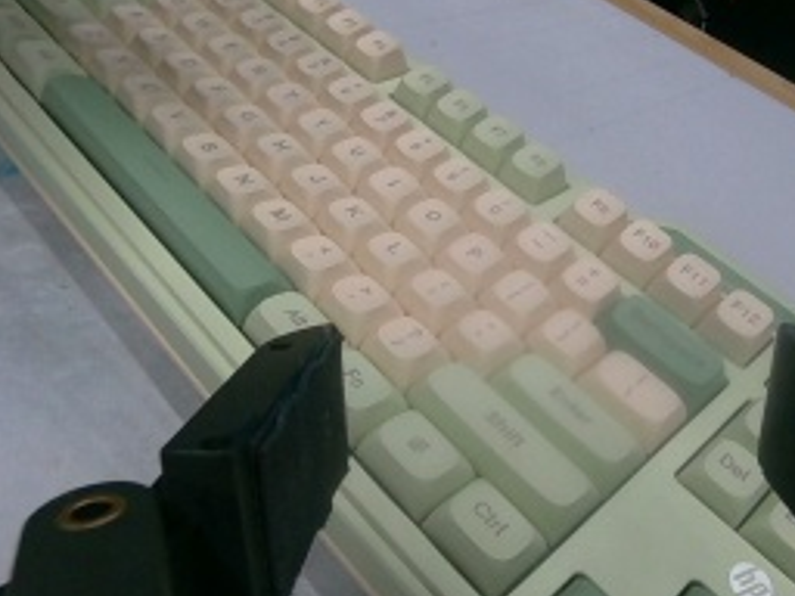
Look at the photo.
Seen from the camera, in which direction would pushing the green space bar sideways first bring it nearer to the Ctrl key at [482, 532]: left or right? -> right
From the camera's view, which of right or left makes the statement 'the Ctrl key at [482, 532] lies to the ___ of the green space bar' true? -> right
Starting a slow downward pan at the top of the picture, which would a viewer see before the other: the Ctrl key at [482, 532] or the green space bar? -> the green space bar
